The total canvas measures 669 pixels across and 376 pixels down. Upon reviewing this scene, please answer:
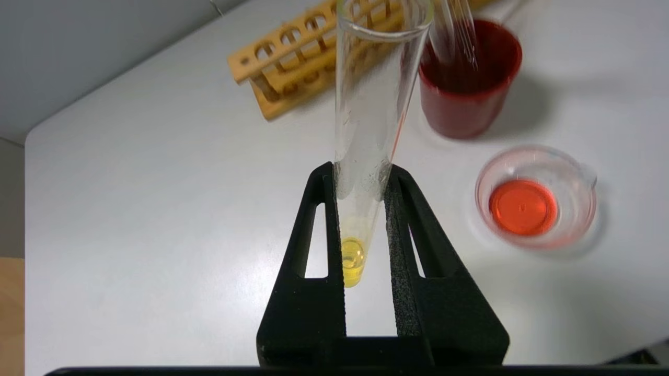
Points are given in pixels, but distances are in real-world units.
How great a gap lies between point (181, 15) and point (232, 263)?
0.384 m

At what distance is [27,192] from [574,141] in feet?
2.386

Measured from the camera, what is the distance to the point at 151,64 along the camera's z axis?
52.6cm

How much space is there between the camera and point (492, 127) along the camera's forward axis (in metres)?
0.344

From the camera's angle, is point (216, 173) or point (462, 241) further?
point (216, 173)

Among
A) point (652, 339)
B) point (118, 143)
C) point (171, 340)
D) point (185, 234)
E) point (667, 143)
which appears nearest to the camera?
point (652, 339)

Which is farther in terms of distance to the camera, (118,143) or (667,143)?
(118,143)

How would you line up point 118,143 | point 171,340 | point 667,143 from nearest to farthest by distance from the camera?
point 667,143 < point 171,340 < point 118,143

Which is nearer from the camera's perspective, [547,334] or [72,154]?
[547,334]

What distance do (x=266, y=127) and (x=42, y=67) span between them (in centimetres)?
36.0

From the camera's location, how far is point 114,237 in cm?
43.7

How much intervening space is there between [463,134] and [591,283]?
0.550ft

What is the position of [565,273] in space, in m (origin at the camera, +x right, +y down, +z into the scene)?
(0.201, 0.076, 0.287)

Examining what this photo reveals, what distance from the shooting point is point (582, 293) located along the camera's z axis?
0.279 meters

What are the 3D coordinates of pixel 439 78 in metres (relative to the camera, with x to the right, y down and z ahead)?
(0.098, -0.097, 0.304)

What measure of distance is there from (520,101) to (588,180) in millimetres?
101

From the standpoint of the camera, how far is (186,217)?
0.415 m

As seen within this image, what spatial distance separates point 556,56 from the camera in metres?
0.350

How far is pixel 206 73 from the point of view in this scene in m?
0.485

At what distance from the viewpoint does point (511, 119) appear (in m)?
0.342

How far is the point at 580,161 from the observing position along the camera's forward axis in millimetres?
312

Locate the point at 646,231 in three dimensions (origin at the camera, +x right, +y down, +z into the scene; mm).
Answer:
(265, 38, 280)

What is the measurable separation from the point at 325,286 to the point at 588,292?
0.981 feet
